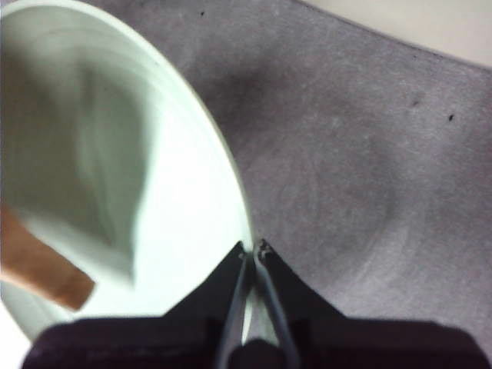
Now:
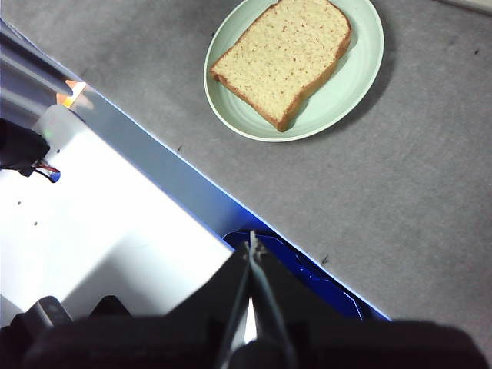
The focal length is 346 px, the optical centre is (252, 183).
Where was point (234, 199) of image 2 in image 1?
hidden
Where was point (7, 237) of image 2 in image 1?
out of view
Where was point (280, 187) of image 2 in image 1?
hidden
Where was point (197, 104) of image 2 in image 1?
hidden
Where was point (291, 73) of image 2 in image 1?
hidden
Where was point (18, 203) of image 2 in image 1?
out of view
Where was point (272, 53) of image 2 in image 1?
hidden
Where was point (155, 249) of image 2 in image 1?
out of view
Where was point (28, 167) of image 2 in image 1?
out of view
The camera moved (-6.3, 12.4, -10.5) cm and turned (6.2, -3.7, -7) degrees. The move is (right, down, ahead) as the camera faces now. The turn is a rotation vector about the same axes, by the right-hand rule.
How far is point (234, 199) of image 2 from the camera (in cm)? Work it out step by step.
Same point in image 1: hidden, so can't triangulate
Estimated depth ~ 38.6 cm
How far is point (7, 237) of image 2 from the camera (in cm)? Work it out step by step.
Same point in image 1: out of view, so can't triangulate
Estimated depth ~ 49.4 cm
